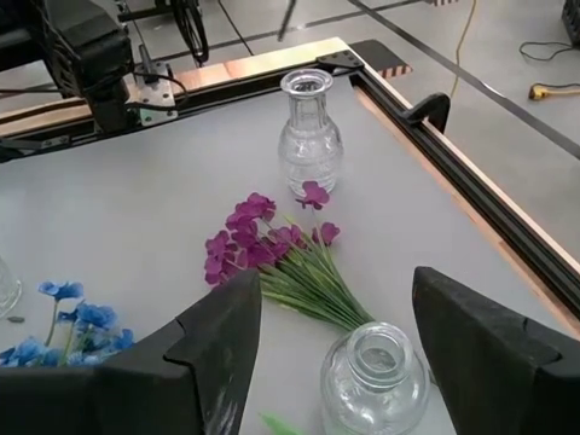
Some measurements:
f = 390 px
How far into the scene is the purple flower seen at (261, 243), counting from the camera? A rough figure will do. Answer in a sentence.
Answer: The purple flower seen at (261, 243) lies at roughly 401 millimeters from the camera.
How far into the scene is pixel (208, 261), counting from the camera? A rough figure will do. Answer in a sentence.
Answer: Pixel (208, 261) lies at roughly 399 millimeters from the camera.
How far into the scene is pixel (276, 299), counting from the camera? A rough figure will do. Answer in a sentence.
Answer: Pixel (276, 299) lies at roughly 369 millimeters from the camera.
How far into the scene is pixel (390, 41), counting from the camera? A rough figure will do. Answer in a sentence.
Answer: Pixel (390, 41) lies at roughly 2809 millimeters from the camera.
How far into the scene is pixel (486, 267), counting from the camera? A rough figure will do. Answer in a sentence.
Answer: Pixel (486, 267) lies at roughly 376 millimeters from the camera.
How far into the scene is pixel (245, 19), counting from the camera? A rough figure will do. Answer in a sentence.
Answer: Pixel (245, 19) lies at roughly 3119 millimeters from the camera.
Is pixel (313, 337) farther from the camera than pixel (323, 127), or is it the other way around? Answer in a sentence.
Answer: For pixel (313, 337) versus pixel (323, 127), the deeper object is pixel (323, 127).
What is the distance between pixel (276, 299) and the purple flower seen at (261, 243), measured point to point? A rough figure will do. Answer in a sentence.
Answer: Taking depth into account, pixel (276, 299) and the purple flower seen at (261, 243) are 62 millimeters apart.
